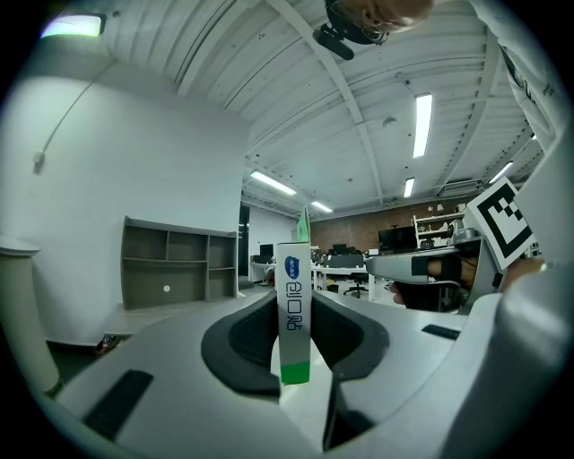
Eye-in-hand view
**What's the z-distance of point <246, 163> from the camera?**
About 2.29 metres.

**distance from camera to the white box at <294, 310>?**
Around 0.09 metres.

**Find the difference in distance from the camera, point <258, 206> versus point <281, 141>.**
Around 2.46 metres deeper.

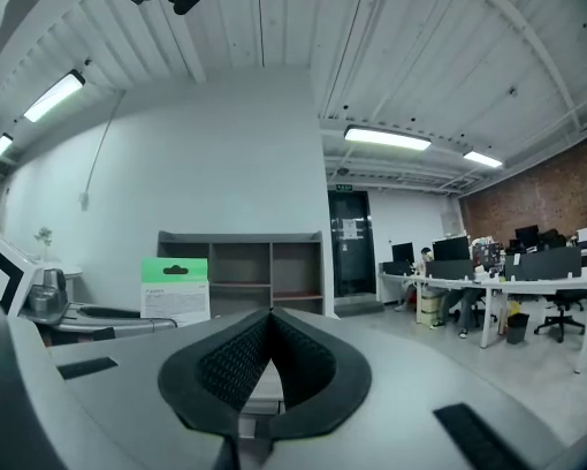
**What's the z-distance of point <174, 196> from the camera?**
About 0.88 metres.

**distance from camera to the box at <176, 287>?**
Around 0.15 metres.

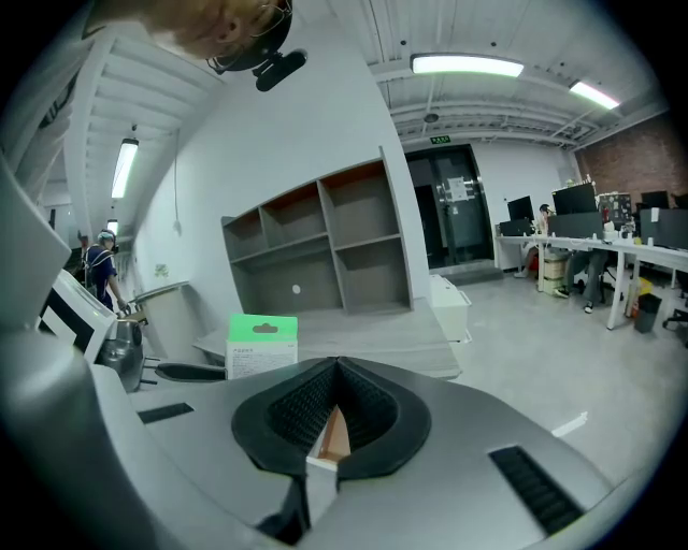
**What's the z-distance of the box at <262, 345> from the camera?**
About 0.14 metres.

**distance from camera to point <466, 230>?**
Around 2.51 metres.

